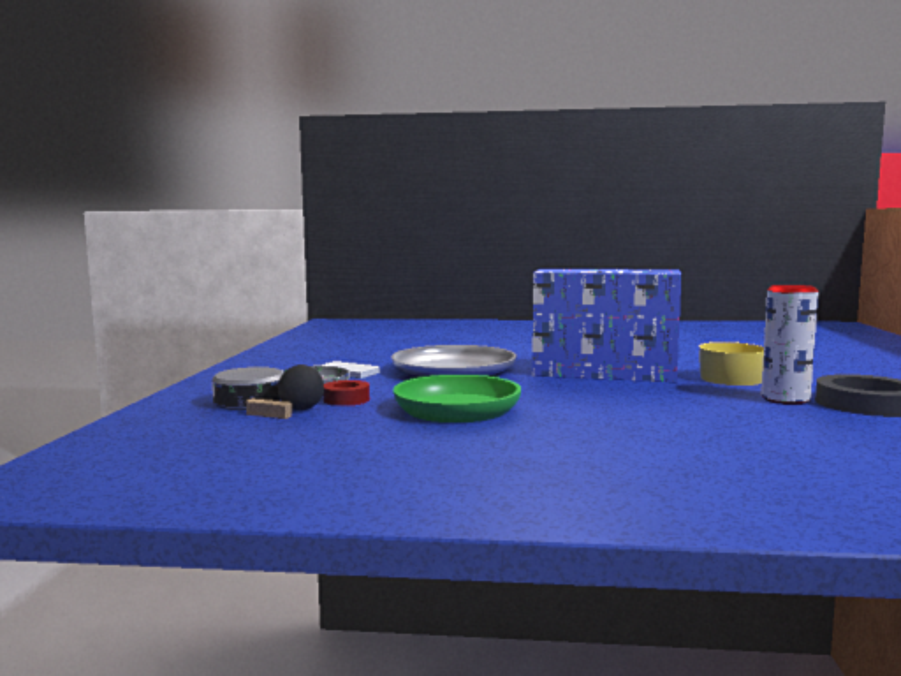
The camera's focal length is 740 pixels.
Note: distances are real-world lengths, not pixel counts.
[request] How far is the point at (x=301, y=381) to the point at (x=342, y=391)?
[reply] ~58 millimetres
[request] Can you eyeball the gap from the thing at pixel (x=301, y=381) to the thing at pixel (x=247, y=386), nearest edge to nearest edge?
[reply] ~11 millimetres
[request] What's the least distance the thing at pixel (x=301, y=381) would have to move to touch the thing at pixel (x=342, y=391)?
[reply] ~9 millimetres
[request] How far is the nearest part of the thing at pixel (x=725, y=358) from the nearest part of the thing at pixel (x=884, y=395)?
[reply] ~77 millimetres
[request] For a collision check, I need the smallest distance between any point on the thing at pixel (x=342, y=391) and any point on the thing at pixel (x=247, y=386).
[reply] ~45 millimetres
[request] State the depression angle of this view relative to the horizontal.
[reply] ~9°
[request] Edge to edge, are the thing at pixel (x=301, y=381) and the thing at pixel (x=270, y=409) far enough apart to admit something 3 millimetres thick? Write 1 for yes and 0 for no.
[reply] 1
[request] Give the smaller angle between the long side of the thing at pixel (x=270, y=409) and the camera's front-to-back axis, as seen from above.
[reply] ~67°
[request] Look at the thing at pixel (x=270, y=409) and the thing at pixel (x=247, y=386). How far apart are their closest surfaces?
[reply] ~10 millimetres
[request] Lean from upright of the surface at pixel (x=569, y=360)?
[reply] ~0°
